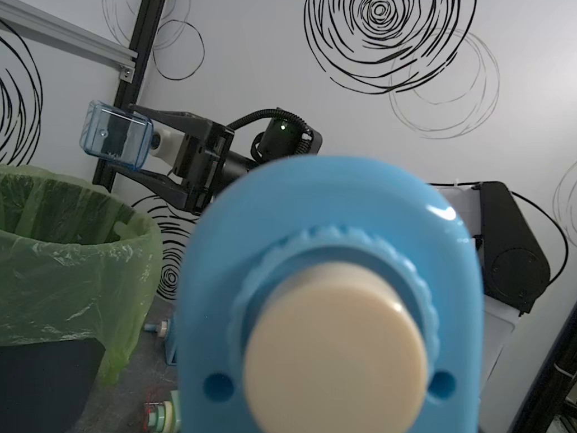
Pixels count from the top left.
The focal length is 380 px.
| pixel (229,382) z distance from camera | 0.075 meters |
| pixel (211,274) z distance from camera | 0.071 meters |
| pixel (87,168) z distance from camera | 0.860 meters |
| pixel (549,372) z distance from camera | 0.672 meters |
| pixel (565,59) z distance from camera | 0.622 meters |
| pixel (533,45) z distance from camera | 0.634 meters |
